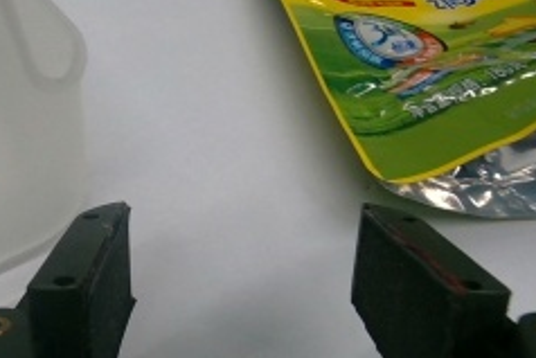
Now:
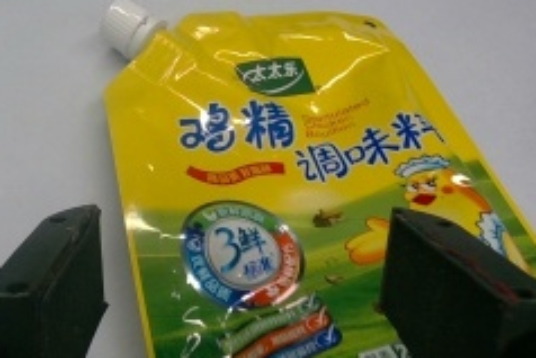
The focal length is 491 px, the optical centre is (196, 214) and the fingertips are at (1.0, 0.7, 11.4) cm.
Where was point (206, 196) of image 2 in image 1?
[350, 8]
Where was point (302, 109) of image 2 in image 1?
out of view
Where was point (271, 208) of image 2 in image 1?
[409, 21]
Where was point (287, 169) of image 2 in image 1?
[417, 4]
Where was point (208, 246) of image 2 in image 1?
[358, 28]
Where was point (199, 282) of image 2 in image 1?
[353, 49]
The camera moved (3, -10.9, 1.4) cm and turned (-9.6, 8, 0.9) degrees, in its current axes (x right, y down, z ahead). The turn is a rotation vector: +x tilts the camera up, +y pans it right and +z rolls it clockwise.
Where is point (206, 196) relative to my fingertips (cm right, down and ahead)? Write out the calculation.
Same point in image 1: (350, 8)
Lens distortion: small
With the camera's turn undone = (350, 8) rotated by (9.6, -8, -0.9) degrees = (283, -90)
Shift in y = -90 - 196 = -286 px
Pixels from centre = -90 - 214 = -304 px
Depth = (focal length * move down - pixels from centre * move ahead) / shift = (491 * (-10.9) - (-304) * 1.4) / (-286) = (-5351.9 - (-425.6)) / (-286) = -4926.3 / (-286) = 17.2 cm
Right of the camera = (x - centre x) * depth / focal length = (206 - 196) * 17.2 / 491 = 0.4 cm
Down from the camera = (y - centre y) * depth / focal length = (196 - 214) * 17.2 / 491 = -0.6 cm
From the fingertips = (right, down, depth) - fingertips = (0.4, -0.6, 17.2) - (1.0, 0.7, 11.4) = (-0.6, -1.3, 5.8) cm
Would the fingertips close on that exact spot? no
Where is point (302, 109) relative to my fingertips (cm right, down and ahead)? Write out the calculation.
Same point in image 1: out of view, so can't triangulate
Estimated depth ≈ 20.6 cm
Right of the camera = (x - centre x) * depth / focal length = (302 - 196) * 20.6 / 491 = 4.4 cm
Down from the camera = (y - centre y) * depth / focal length = (109 - 214) * 20.6 / 491 = -4.4 cm
From the fingertips = (right, down, depth) - fingertips = (4.4, -4.4, 20.6) - (1.0, 0.7, 11.4) = (3.4, -5.1, 9.2) cm
Would the fingertips close on that exact spot? no
